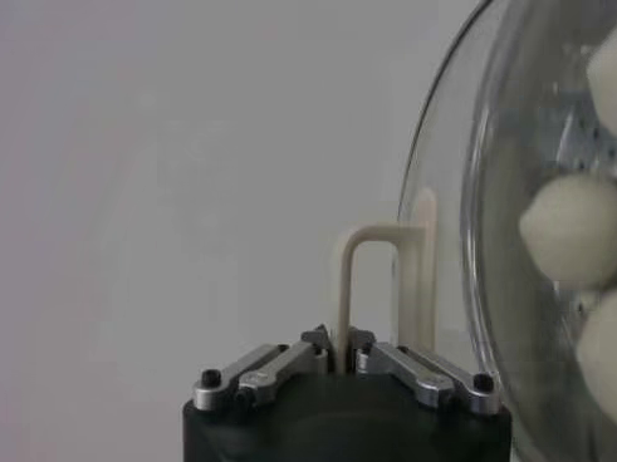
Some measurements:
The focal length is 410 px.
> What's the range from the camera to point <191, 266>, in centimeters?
55.8 centimeters.
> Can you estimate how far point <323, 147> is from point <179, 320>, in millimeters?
Approximately 301 millimeters.
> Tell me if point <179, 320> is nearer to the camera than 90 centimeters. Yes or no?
Yes.
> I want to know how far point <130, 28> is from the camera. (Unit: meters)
It's 0.529 meters away.
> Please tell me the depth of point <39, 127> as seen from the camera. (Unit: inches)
21.5 inches.
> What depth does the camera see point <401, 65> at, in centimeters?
It's about 51.9 centimeters away.
